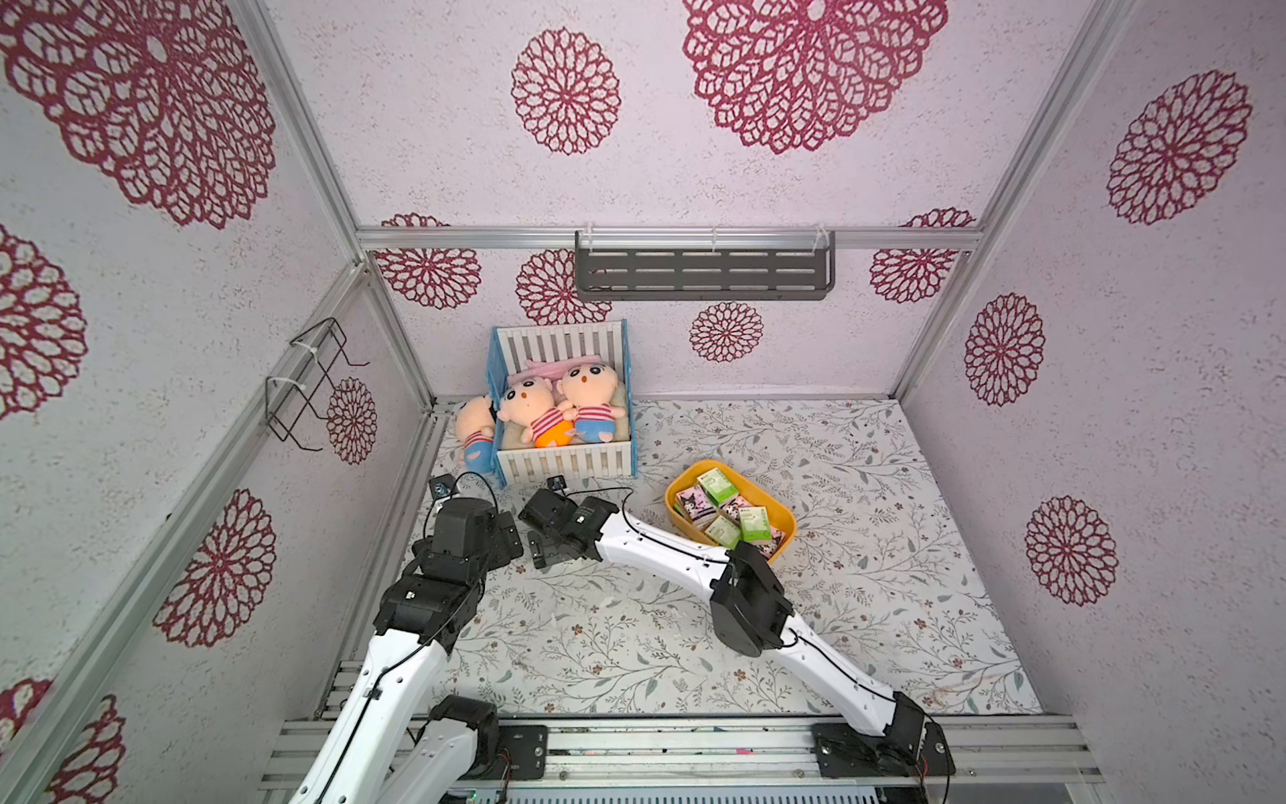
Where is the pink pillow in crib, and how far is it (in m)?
(552, 371), 1.153 m
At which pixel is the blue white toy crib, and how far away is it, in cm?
(513, 344), 111.3 cm
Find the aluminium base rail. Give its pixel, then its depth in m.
(586, 753), 0.770 m
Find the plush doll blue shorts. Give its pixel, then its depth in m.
(588, 391), 1.050 m
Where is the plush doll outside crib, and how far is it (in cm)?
(473, 423), 108.3 cm
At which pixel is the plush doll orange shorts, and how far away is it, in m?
(548, 421), 1.047 m
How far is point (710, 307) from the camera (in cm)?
110.3
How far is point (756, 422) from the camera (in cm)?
119.9
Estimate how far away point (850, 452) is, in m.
1.14
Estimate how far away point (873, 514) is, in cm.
103.3
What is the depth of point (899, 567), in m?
0.96
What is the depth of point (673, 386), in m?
1.28
